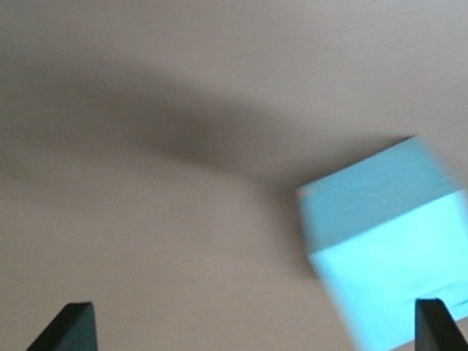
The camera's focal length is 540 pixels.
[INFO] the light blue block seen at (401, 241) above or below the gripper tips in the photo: above
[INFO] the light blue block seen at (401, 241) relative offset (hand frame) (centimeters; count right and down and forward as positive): [5, 0, 5]
